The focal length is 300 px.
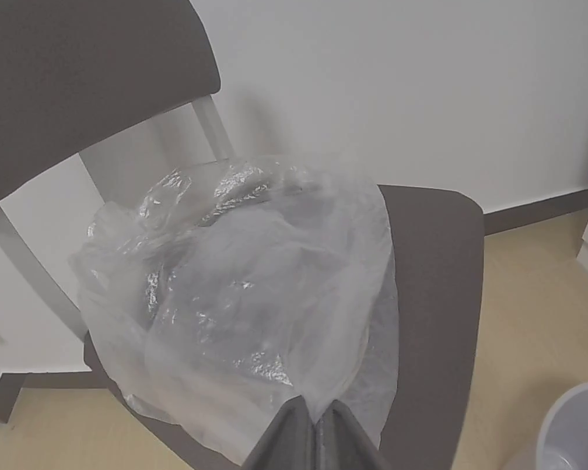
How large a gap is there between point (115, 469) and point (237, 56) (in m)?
0.956

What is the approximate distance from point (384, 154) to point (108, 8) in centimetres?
62.1

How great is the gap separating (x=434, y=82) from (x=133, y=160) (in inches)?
25.86

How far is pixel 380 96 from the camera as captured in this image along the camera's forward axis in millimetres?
626

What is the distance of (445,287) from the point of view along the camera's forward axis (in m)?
0.240

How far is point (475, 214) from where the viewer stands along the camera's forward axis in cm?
31.9

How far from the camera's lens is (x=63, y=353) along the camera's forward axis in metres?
0.646

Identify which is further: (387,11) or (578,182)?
(578,182)

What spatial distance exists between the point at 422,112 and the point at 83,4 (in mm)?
670

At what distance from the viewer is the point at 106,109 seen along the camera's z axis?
0.960 feet

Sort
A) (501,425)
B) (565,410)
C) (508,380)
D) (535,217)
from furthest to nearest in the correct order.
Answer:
(535,217) > (508,380) > (501,425) > (565,410)

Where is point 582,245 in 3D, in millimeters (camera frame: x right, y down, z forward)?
(848, 24, 664)

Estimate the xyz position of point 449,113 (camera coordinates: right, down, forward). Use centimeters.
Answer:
(37.4, -29.9, 65.2)

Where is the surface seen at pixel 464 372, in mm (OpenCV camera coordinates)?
(119, 96, 181)

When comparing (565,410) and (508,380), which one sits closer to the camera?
(565,410)

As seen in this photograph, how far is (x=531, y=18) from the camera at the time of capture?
508 mm

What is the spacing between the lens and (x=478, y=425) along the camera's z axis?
1.529 feet

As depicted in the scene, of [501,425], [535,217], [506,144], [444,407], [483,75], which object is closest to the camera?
[444,407]

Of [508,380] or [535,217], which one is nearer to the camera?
[508,380]

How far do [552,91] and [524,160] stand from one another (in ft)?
0.711

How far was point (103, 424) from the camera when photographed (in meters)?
0.631

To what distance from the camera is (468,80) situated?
0.606m

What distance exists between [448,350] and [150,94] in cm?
41.2
